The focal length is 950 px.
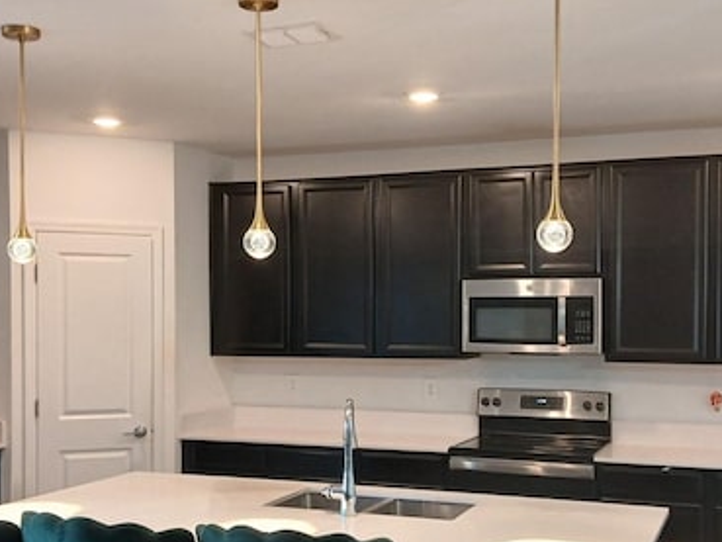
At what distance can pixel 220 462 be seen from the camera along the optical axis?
5.17m

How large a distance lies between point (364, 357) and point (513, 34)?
2347 mm

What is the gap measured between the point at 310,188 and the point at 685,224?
2011mm

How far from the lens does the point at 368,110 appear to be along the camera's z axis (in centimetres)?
456

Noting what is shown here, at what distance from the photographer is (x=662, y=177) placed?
4650 mm

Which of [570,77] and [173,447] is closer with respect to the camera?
[570,77]

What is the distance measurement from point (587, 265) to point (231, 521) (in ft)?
8.29

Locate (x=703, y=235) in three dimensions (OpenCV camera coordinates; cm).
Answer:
(164, -17, 456)

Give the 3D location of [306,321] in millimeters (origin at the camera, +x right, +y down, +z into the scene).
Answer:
(-308, 288, 5354)

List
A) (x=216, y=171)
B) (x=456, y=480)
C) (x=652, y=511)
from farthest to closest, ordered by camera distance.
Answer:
(x=216, y=171)
(x=456, y=480)
(x=652, y=511)

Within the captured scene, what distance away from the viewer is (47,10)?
3093 mm

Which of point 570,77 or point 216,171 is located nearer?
point 570,77

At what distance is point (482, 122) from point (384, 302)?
1095 millimetres

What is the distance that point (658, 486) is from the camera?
4.33 metres

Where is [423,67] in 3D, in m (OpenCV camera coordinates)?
(0.25, -0.79, 3.77)

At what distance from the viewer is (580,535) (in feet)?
8.95

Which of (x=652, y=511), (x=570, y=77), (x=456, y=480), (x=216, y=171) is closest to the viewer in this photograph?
(x=652, y=511)

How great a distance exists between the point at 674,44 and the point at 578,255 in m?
1.57

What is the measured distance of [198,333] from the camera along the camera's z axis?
5.46 m

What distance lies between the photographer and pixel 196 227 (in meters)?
5.46

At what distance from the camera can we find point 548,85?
4.04 m

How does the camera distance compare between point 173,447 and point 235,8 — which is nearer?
point 235,8

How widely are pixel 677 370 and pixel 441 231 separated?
1422mm
